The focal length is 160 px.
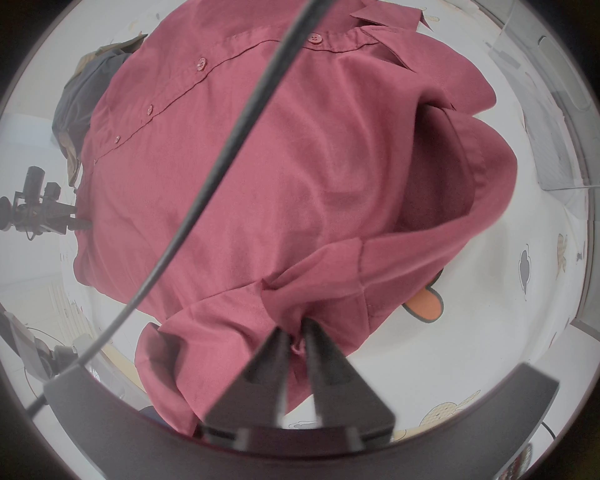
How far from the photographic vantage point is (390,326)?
0.283ft

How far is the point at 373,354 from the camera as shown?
0.089 m

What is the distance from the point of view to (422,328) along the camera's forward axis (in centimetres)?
8.3

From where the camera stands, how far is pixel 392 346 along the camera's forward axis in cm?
8.6

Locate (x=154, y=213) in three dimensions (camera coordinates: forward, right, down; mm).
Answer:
(106, -120, -23)

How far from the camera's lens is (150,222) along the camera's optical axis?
0.105m

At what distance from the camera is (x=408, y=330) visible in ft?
0.276

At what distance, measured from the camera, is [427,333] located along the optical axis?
0.082 m

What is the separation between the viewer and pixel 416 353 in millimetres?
84

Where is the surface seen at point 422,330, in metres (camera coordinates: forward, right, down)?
(0.082, 0.081, 0.059)

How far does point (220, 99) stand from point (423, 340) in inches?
8.75

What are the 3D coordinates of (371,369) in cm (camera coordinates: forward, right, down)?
(9.0, 5.1, 9.0)

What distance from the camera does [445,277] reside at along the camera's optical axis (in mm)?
79
